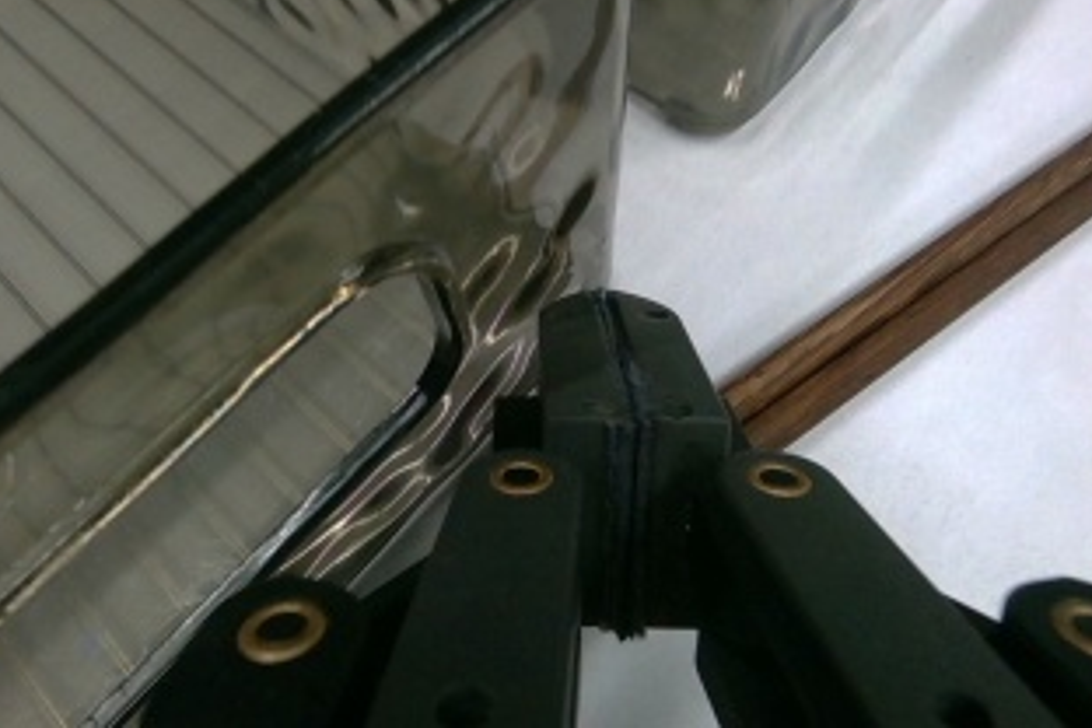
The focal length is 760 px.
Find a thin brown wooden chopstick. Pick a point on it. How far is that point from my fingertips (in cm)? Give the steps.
Where the fingertips would meet: at (604, 350), depth ≈ 11.2 cm
Thin brown wooden chopstick: at (827, 365), depth ≈ 11.9 cm
Ahead = object depth - fingertip depth = 11.9 - 11.2 = 0.7 cm
Right of the fingertips ≈ 3.6 cm
Down from the fingertips ≈ 0.3 cm
Distance = sqrt(ahead^2 + right^2 + down^2) = sqrt(0.7^2 + 3.6^2 + 0.3^2) = 3.7 cm
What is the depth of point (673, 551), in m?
0.078
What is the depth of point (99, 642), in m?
0.107
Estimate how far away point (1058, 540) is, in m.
0.106
